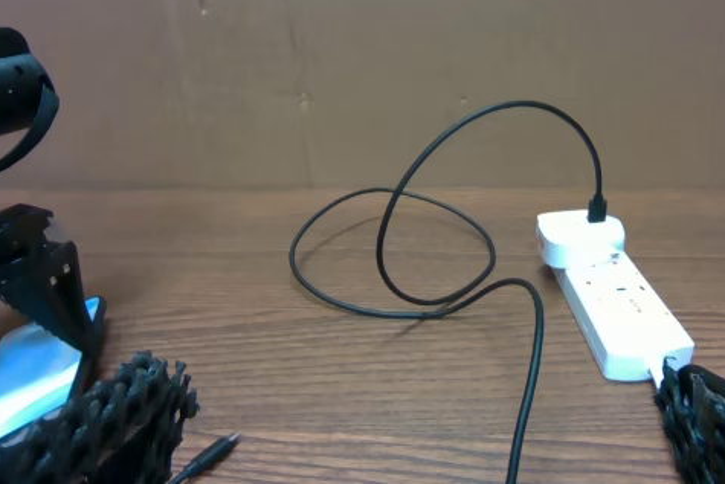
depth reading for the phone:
33.2 cm
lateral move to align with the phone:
26.9 cm to the left
